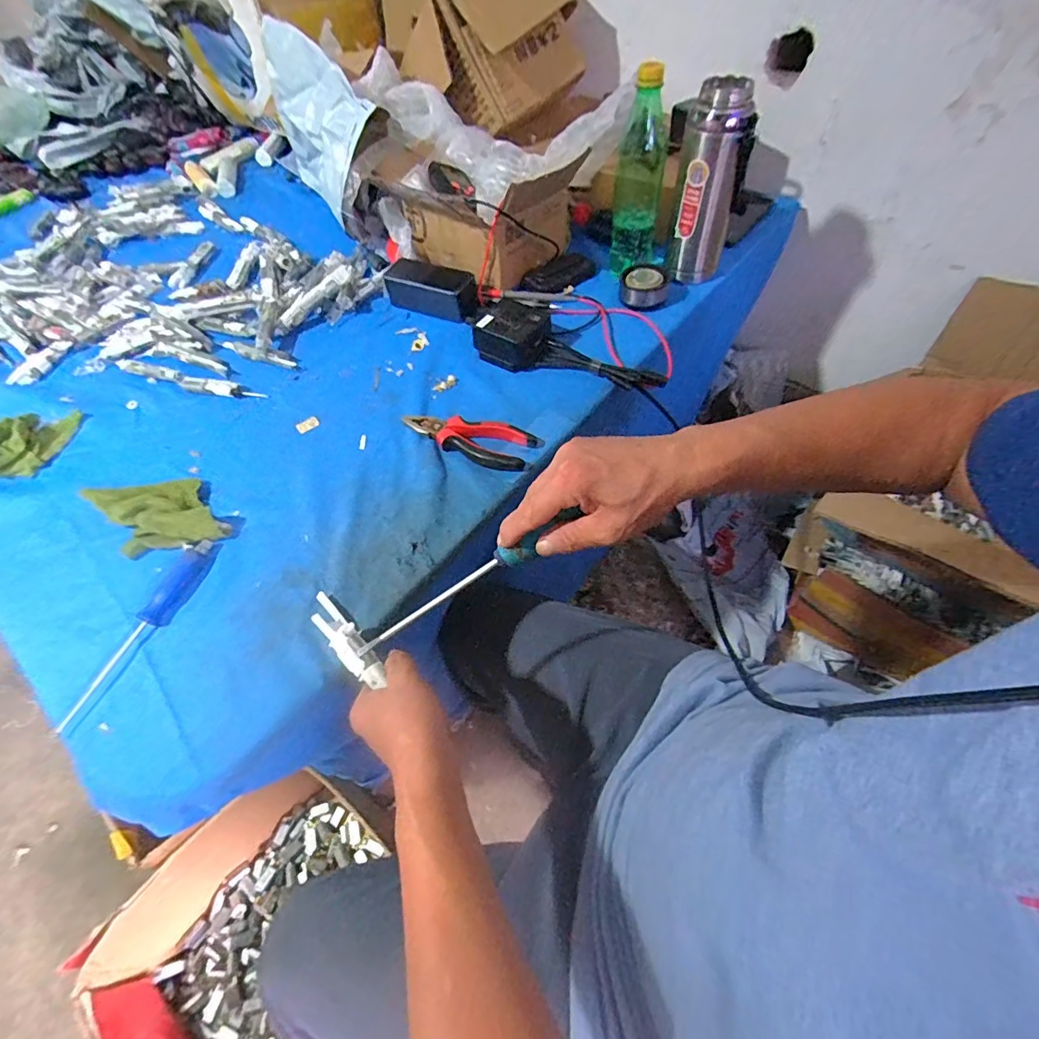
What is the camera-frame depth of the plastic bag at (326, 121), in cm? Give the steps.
Opposite edges: (276, 18), (343, 226)
True size across the view ≈ 36.3 cm
Apparent size = √((343 − 276)² + (226 − 18)²) = 219 px
Focal length ≈ 500 px
Depth = focal length × true size / apparent size = 500 × 36.3 / 219 = 82.9 cm
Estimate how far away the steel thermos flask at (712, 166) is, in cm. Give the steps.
Opposite edges: (730, 75), (689, 284)
True size across the view ≈ 28.0 cm
Apparent size = √((730 − 689)² + (284 − 75)²) = 213 px
Depth = focal length × true size / apparent size = 500 × 28.0 / 213 = 65.7 cm
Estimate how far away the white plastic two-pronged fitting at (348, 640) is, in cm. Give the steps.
Opposite edges: (315, 598), (384, 687)
True size across the view ≈ 9.7 cm
Apparent size = √((384 − 315)² + (687 − 598)²) = 113 px
Depth = focal length × true size / apparent size = 500 × 9.7 / 113 = 42.9 cm
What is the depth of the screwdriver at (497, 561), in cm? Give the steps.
Opposite edges: (368, 642), (583, 513)
True size across the view ≈ 19.7 cm
Apparent size = √((583 − 368)² + (642 − 513)²) = 251 px
Depth = focal length × true size / apparent size = 500 × 19.7 / 251 = 39.2 cm
